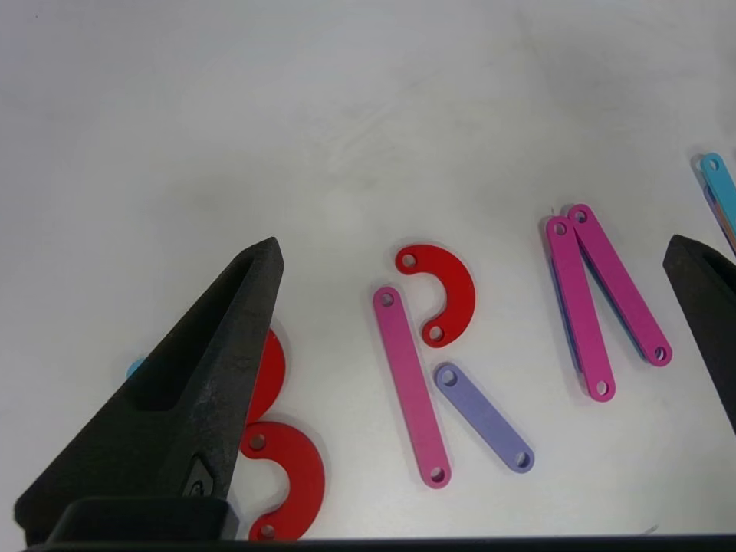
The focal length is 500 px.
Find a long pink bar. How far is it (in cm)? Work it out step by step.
Position in the image: (564, 250)
Endpoints: (555, 217), (603, 401)
Span in pixels = sqrt((603 - 555)^2 + (401 - 217)^2) = 190 px
Physical span ≈ 12.9 cm
Distance = focal length * physical span / span in pixels = 500 * 12.9 / 190 = 33.9 cm
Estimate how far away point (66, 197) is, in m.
0.288
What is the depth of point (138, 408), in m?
0.077
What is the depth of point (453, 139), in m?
0.352
